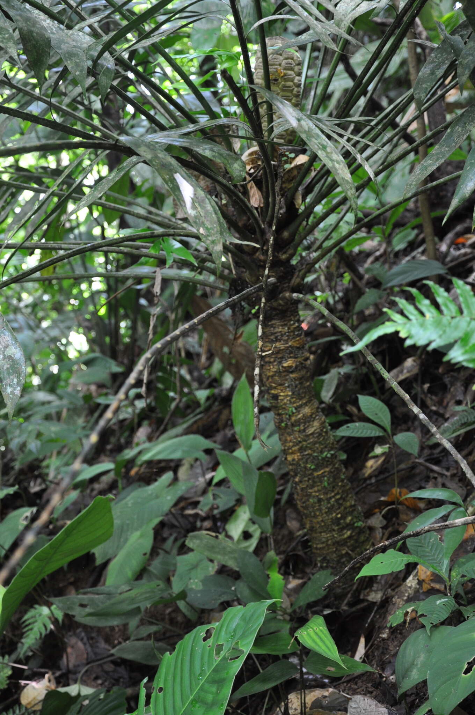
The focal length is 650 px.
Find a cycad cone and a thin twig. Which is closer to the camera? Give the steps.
Cycad cone: at (280, 81), depth ~ 156.7 cm
Thin twig: at (262, 311), depth ~ 132.8 cm
Comparison: 132.8 < 156.7
Answer: thin twig
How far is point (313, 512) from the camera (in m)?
1.66
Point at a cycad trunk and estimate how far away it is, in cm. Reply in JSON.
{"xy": [309, 442], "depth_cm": 163.4}
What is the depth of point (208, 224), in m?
1.11
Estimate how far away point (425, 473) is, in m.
1.91
